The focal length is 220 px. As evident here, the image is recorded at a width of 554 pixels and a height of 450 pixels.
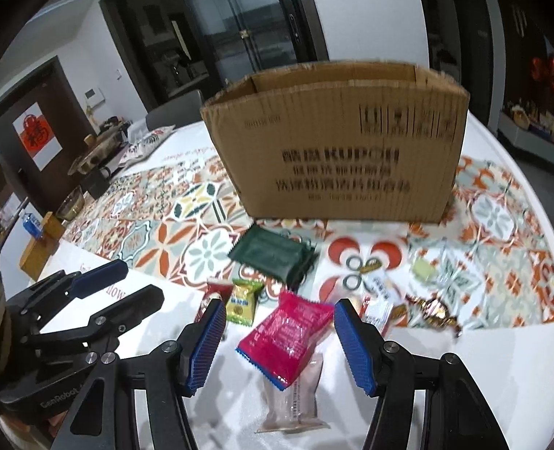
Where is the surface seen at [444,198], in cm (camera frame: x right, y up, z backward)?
(16.6, 3.0, -17.6)

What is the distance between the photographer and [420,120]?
13.1 centimetres

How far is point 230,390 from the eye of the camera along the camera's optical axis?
15.3 cm

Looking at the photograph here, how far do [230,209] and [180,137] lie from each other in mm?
532

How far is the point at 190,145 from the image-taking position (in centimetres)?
57.5

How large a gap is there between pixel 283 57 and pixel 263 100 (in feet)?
4.66

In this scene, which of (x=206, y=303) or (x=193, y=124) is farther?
(x=193, y=124)

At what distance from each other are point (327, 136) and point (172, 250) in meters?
0.25

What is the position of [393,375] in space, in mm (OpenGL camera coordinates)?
(40, -50, -56)

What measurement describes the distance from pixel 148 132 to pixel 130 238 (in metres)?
0.57

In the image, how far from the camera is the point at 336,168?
192 millimetres

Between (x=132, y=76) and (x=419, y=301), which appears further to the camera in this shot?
(x=132, y=76)

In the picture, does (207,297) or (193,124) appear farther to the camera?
(193,124)

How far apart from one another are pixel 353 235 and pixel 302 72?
219 mm

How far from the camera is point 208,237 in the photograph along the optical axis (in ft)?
0.94

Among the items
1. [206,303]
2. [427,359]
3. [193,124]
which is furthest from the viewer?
[193,124]

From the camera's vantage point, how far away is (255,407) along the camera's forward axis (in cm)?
13.9

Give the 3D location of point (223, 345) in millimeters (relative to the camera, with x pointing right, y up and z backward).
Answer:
(-51, -112, -184)

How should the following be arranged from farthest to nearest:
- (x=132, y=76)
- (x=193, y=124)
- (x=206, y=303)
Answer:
1. (x=132, y=76)
2. (x=193, y=124)
3. (x=206, y=303)

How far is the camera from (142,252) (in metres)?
0.31

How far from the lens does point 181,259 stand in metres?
0.28

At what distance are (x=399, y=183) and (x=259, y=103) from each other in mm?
140

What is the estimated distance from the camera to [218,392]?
0.502 ft
